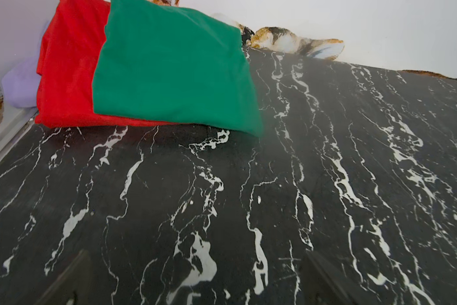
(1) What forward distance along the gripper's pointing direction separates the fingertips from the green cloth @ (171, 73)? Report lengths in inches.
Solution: about 8.7 inches
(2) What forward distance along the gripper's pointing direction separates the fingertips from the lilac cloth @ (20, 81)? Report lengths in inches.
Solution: about 9.2 inches
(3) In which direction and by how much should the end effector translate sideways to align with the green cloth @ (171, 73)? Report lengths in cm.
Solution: left by 3.2 centimetres
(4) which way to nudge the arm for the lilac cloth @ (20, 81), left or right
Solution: left
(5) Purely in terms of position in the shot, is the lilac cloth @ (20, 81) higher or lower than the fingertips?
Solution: higher
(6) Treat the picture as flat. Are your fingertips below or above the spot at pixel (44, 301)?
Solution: above
